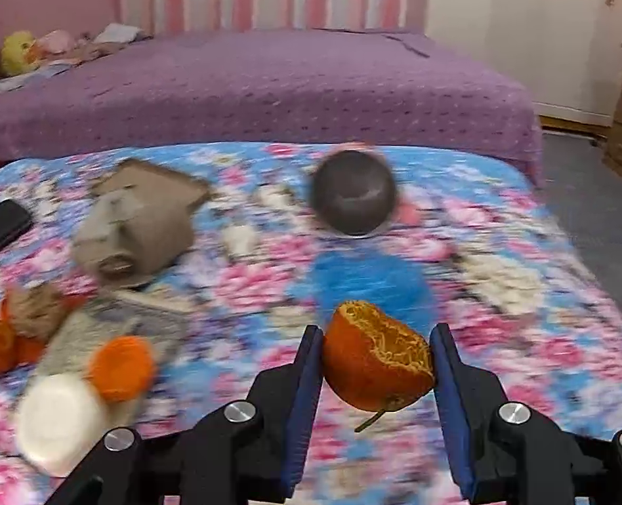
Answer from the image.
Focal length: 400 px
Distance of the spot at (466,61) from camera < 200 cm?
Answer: yes
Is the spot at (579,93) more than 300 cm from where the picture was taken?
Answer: no
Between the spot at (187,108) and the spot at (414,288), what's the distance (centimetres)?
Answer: About 90.8 cm.
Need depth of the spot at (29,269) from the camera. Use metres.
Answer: Roughly 0.310 m.
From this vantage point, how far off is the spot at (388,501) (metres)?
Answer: Around 0.166 m.
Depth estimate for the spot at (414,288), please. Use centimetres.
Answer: About 23.2 cm.
